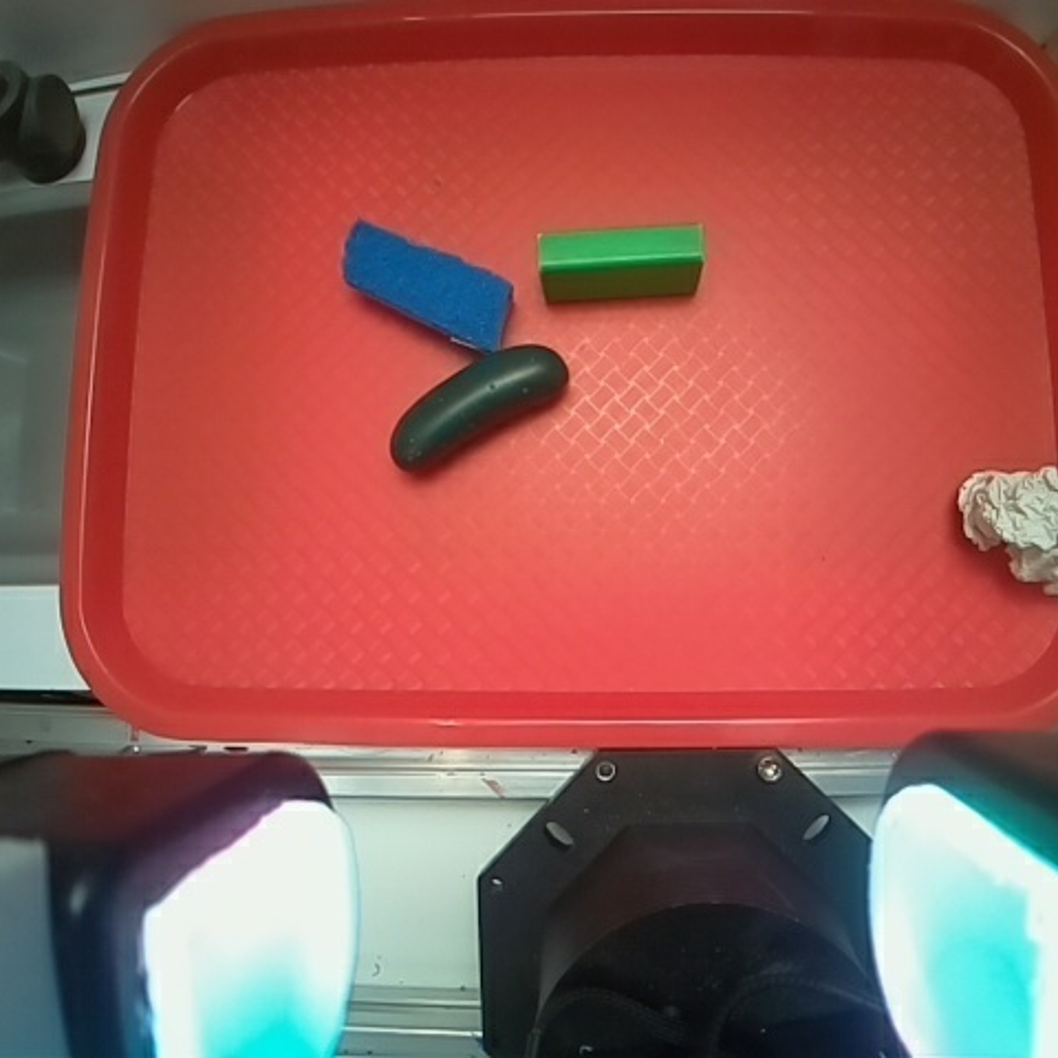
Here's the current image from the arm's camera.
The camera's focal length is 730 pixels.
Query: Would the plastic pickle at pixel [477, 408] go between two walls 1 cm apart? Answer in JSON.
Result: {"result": false}
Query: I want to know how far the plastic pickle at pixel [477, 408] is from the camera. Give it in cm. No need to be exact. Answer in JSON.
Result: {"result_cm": 26}
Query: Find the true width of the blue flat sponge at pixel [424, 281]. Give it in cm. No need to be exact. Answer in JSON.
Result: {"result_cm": 3}
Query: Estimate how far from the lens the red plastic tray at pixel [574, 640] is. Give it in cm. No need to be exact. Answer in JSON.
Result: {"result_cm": 28}
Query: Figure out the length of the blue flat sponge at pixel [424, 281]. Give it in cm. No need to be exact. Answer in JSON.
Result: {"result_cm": 7}
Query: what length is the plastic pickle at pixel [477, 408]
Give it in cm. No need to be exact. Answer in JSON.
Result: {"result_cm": 7}
